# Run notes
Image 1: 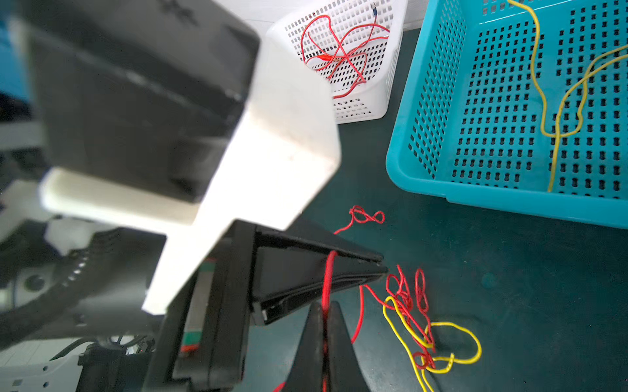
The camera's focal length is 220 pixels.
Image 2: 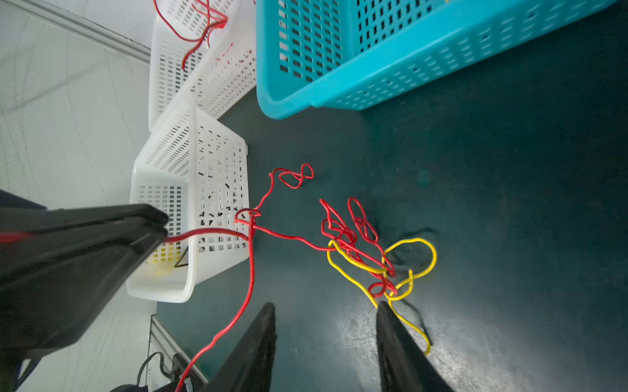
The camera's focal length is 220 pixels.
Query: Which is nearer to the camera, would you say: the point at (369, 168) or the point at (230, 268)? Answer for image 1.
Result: point at (230, 268)
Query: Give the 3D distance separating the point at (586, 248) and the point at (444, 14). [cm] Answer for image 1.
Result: 29.1
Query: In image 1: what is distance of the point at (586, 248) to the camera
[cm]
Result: 20.5
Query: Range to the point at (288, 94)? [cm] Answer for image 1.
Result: 3.8
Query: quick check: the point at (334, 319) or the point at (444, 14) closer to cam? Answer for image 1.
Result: point at (334, 319)
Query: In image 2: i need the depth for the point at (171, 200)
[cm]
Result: 53.0
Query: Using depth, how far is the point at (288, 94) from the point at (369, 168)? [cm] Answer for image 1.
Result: 33.5
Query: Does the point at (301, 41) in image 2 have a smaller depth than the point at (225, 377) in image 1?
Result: no
